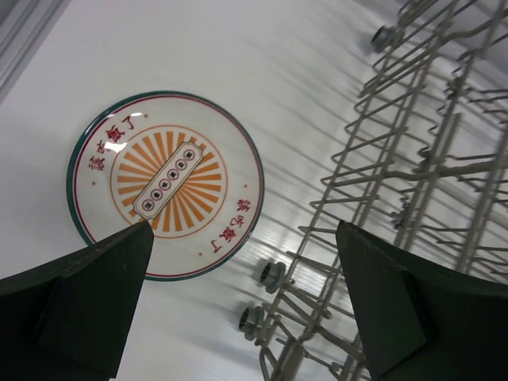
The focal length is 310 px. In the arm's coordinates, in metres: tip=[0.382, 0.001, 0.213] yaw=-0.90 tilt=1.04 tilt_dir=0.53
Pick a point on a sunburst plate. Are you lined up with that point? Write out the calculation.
Sunburst plate: at (167, 187)
Going straight down, the gripper lands at: (206, 235)
Gap right in the image ≈ -0.041 m
Gap up in the image ≈ 0.051 m
Image right, in the arm's axes = (cos(yaw), sin(yaw)) = (cos(-0.90), sin(-0.90)) = (0.622, -0.783)
Image up, in the arm's axes = (-sin(yaw), cos(yaw)) = (0.783, 0.622)
Move = gap right · image right + gap up · image up = -0.041 · (0.622, -0.783) + 0.051 · (0.783, 0.622) = (0.014, 0.064) m
New position = tip + move = (0.382, 0.001) + (0.014, 0.064) = (0.396, 0.065) m
Length of the move = √(0.014² + 0.064²) = 0.066 m
Lined up (within 0.02 m)? 0.066 ≥ 0.02, so no
